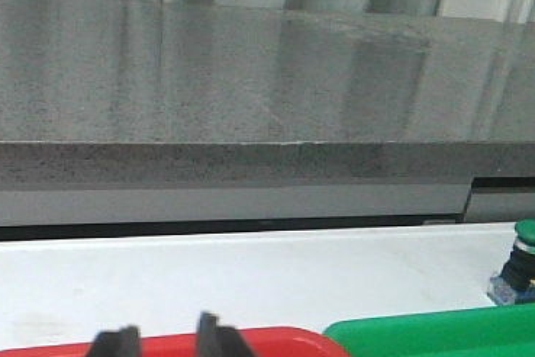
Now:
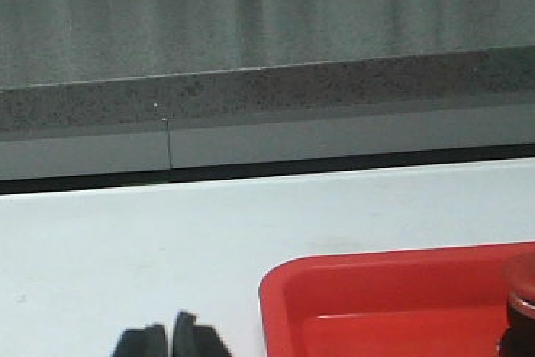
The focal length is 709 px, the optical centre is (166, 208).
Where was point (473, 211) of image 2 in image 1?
[161, 288]
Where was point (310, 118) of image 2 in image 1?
[26, 189]
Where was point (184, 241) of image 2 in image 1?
out of view
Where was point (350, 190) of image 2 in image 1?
[58, 262]
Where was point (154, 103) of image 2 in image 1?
out of view
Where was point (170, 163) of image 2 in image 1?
out of view
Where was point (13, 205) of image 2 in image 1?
out of view
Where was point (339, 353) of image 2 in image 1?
out of view
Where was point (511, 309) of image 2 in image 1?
out of view
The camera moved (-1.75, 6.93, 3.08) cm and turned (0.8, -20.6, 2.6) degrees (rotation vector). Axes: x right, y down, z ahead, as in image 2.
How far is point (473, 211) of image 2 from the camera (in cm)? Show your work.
Match in image 1: (161, 288)
Lens distortion: small
Without the rotation = (161, 288) rotated by (-0.8, 20.6, -2.6) degrees = (431, 298)
Parallax in y = 298 - 211 = 87 px
Pixels from centre = 298 - 208 = 90 px
Depth = (focal length * move down - pixels from centre * move ahead) / parallax = (709 * 6.93 - 90 * 3.08) / 87 = (4913.37 - 277.2) / 87 = 4636.17 / 87 = 53.3 cm
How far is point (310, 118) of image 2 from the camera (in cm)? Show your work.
Match in image 1: (26, 189)
Lens distortion: small
Without the rotation = (26, 189) rotated by (-0.8, 20.6, -2.6) degrees = (283, 200)
Parallax in y = 200 - 118 = 82 px
Pixels from centre = 200 - 208 = -8 px
Depth = (focal length * move down - pixels from centre * move ahead) / parallax = (709 * 6.93 - (-8) * 3.08) / 82 = (4913.37 - (-24.64)) / 82 = 4938.01 / 82 = 60.2 cm
